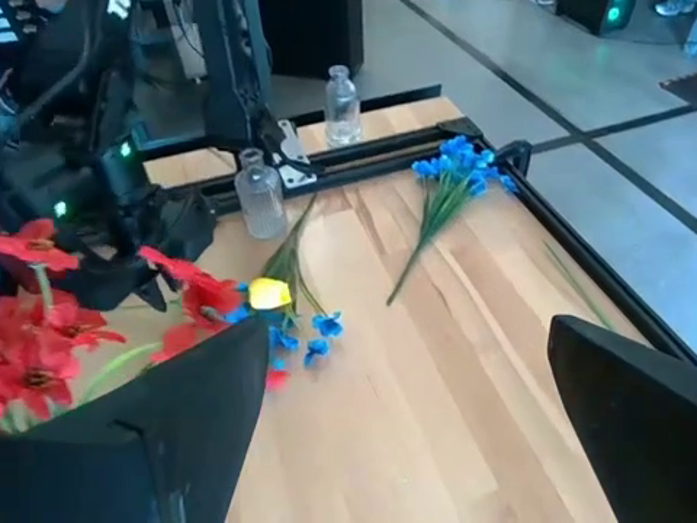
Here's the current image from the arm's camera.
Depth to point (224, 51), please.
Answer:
22.1 inches
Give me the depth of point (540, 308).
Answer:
22.4 inches
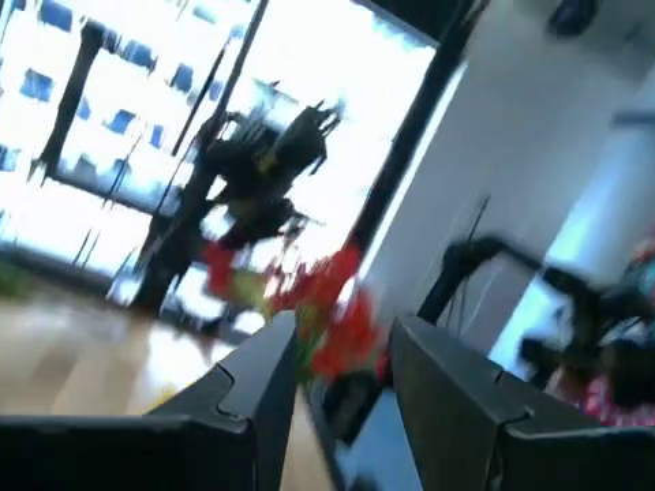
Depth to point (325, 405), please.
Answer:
42.6 inches
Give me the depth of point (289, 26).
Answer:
132.4 inches
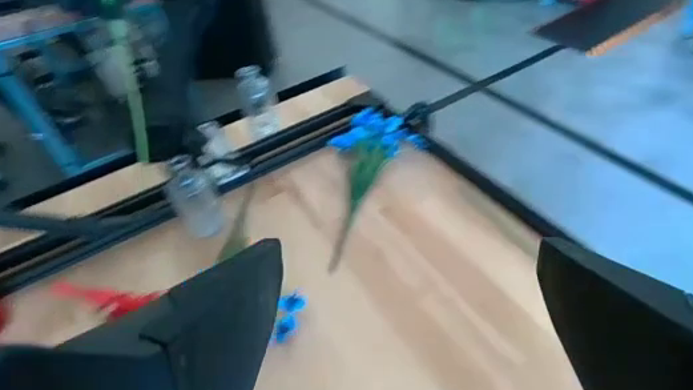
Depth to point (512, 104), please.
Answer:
89.1 inches
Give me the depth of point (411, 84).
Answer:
100.0 inches
